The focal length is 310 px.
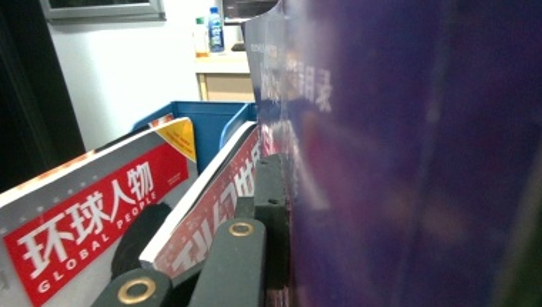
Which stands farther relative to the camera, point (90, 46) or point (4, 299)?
point (90, 46)

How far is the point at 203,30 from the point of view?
4.774ft

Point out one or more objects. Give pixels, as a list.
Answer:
- purple magazine (425,166)

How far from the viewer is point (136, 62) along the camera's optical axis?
1484 millimetres

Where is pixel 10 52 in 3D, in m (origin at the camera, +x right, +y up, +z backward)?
(-1.072, 0.417, -1.266)

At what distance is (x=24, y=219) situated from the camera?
0.164m

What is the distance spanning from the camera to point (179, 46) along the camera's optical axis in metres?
1.421

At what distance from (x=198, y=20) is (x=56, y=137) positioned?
0.877m

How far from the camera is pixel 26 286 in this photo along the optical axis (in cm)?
16.4

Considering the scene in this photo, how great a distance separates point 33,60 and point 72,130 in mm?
329

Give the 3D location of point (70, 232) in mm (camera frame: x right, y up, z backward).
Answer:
(-126, -50, -192)

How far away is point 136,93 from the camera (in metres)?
1.557

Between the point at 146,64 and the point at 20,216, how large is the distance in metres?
1.473

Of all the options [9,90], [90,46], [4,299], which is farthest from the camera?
[90,46]

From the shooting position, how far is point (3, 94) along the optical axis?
4.316ft

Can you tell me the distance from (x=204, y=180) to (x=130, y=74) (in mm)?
1531

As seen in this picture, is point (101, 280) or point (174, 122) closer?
point (101, 280)

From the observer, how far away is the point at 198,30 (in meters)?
1.423
